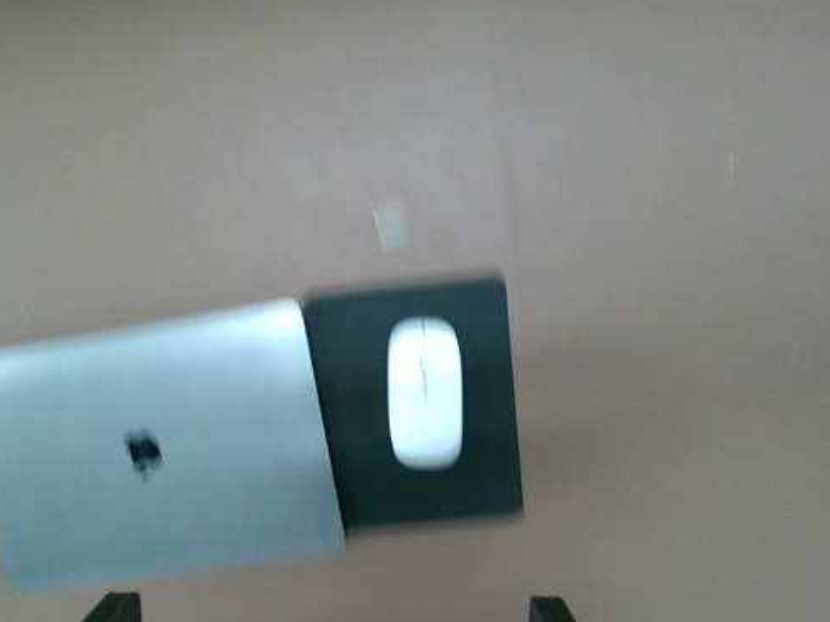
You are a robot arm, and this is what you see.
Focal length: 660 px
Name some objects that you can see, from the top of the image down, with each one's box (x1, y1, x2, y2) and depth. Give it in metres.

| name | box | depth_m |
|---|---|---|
| black mouse pad | [305, 276, 522, 529] | 0.533 |
| white computer mouse | [388, 317, 462, 471] | 0.530 |

